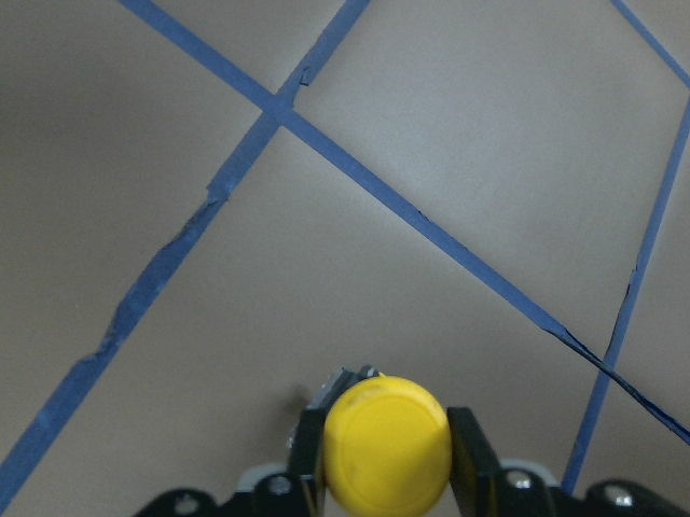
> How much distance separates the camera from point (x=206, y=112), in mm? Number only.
219
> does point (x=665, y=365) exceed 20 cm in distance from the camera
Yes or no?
Yes.
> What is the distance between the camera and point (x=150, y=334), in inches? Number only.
7.8
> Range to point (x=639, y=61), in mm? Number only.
353
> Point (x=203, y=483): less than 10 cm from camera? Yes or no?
No.
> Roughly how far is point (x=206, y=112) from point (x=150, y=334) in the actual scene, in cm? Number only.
9.7
